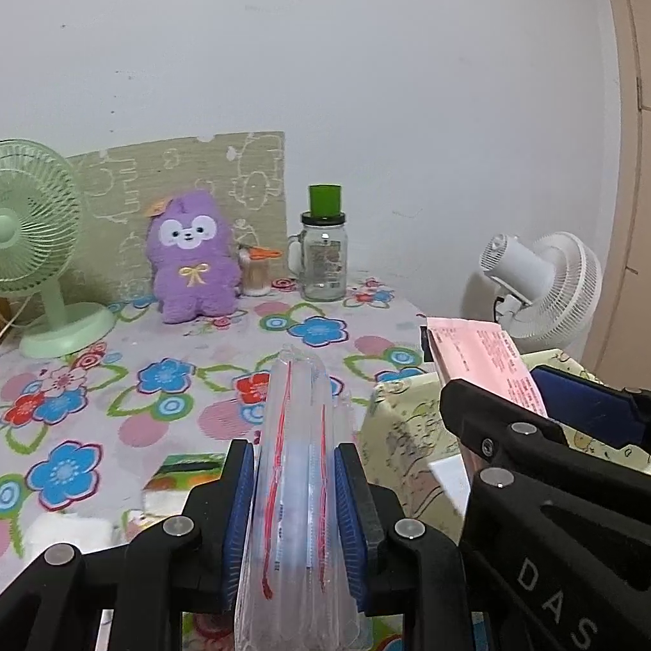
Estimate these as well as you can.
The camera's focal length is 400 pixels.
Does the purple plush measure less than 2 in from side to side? No.
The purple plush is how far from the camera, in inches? About 22.8 in.
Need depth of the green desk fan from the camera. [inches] About 14.6 in.
